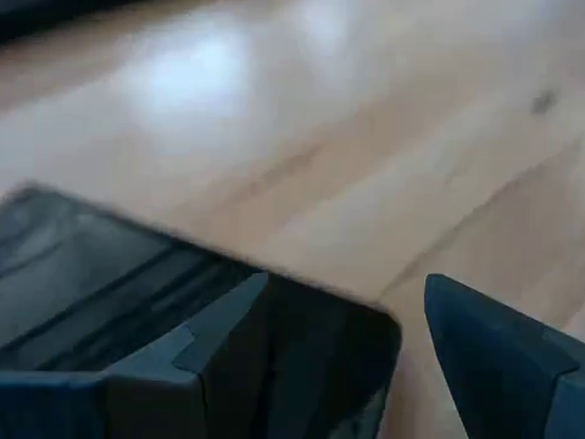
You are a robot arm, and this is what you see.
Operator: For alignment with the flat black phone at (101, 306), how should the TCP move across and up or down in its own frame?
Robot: It needs 7.6cm left and 1.2cm down.
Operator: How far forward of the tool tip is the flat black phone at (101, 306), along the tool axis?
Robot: 1.1cm more.
